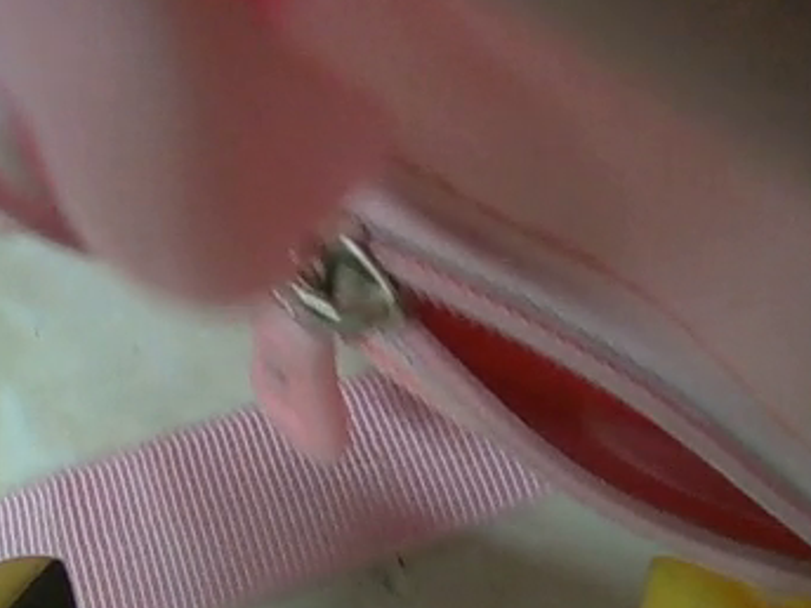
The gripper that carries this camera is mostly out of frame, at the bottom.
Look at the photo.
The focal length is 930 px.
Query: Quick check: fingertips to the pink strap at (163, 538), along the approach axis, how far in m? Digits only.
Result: 0.032
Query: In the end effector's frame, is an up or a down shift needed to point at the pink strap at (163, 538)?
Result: down
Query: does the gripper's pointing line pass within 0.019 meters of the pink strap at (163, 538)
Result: no
